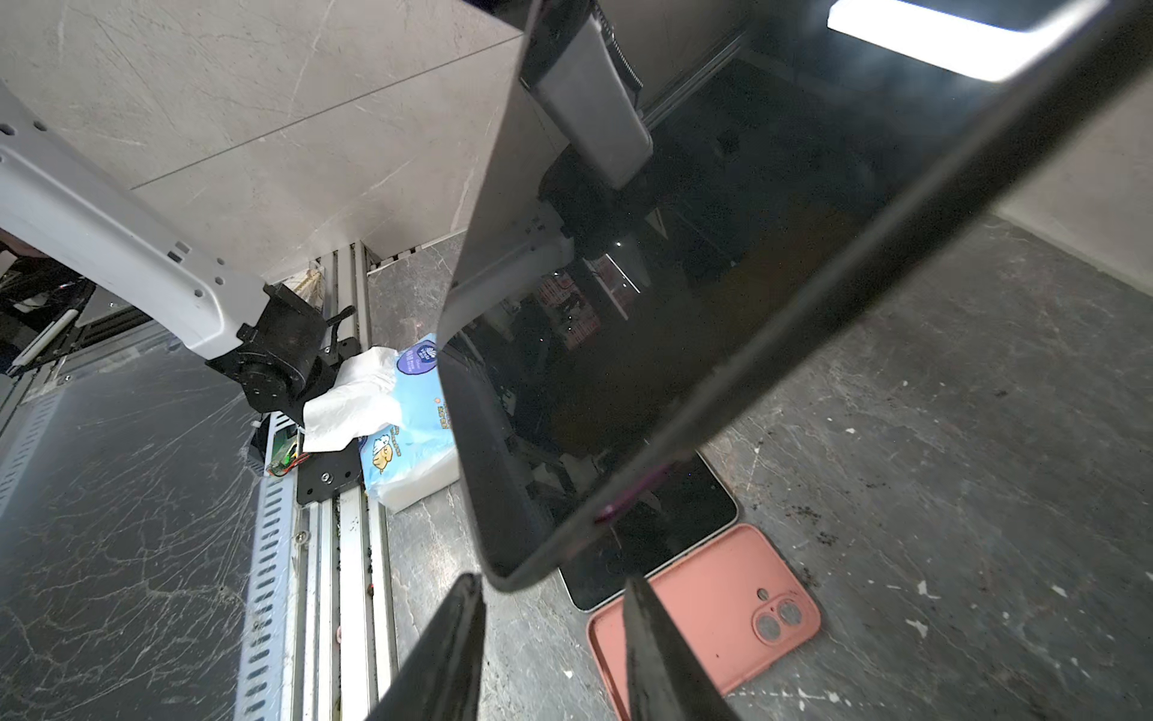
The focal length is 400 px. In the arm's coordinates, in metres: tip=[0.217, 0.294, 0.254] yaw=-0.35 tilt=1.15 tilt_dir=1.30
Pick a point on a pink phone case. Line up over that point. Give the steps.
Pink phone case: pixel (730, 589)
Spot straight below the gripper: (614, 670)
Error right in the picture ≈ 0.087 m
Error up in the picture ≈ 0.045 m
Picture right, in the arm's axes = (cos(yaw), sin(yaw)) = (cos(-0.35), sin(-0.35)) = (0.939, -0.343)
Picture up, in the arm's axes = (-sin(yaw), cos(yaw)) = (0.343, 0.939)
Move = error right * picture right + error up * picture up = 0.087 * (0.939, -0.343) + 0.045 * (0.343, 0.939) = (0.097, 0.012) m
Goal = tip + move = (0.217, 0.294) + (0.097, 0.012) = (0.314, 0.306) m
Distance to move = sqrt(0.097^2 + 0.012^2) = 0.098 m
Lined up to begin with (within 0.02 m)? 0.098 >= 0.02, so no
